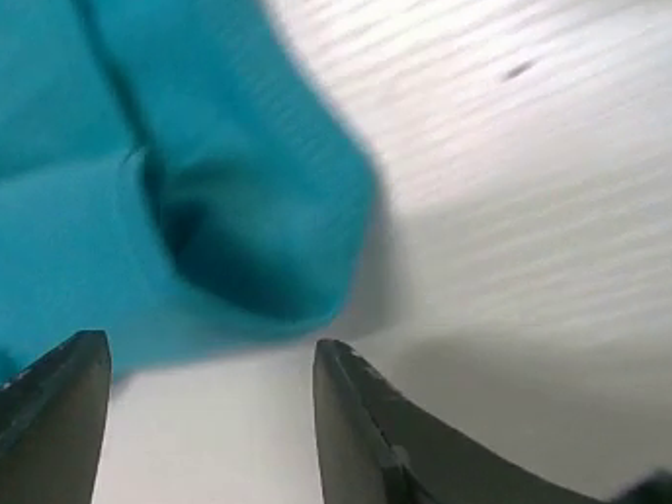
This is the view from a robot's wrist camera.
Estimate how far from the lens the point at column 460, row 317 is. It's about 18.0 centimetres away.
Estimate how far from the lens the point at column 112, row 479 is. It's about 23.2 centimetres away.
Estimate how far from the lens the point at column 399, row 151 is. It's about 17.8 centimetres away.
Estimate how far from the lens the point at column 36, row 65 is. It's about 21.0 centimetres away.
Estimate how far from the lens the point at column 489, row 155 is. It's about 17.0 centimetres away.
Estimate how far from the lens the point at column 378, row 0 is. It's about 17.5 centimetres away.
